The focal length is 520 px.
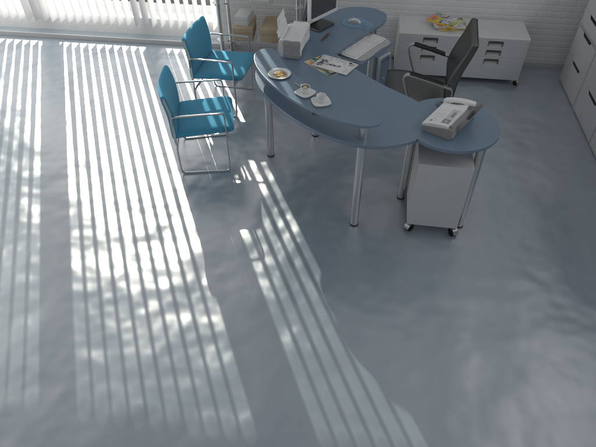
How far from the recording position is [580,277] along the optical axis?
11.2 feet

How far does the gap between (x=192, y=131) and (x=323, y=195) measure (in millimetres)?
1115

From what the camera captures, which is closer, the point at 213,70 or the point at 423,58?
the point at 213,70

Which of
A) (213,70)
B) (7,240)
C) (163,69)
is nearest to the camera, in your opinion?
(7,240)

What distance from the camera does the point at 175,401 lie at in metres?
2.80

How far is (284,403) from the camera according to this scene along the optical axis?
279 centimetres

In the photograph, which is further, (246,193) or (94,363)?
(246,193)

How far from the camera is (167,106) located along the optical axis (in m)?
3.77

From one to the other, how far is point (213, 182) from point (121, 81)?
77.5 inches

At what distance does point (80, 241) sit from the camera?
366 cm

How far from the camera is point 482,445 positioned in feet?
8.62

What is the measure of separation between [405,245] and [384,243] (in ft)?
0.49

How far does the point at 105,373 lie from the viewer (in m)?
2.92

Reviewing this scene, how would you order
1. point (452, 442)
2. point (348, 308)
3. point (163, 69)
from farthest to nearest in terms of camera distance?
point (163, 69) > point (348, 308) > point (452, 442)

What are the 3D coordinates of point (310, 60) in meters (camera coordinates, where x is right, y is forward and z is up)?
(0.10, 3.98, 1.25)

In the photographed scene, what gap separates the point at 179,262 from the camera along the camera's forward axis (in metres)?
3.52

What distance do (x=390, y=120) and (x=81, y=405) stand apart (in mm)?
2503

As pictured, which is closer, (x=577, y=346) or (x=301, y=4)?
(x=577, y=346)

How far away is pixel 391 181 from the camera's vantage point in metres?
4.13

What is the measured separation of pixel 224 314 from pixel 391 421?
1169 mm

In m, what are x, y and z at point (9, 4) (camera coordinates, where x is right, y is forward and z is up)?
(-3.31, 5.92, 2.52)

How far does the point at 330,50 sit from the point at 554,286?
240 cm

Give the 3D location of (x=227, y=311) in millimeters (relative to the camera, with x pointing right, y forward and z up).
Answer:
(-439, 3228, -548)
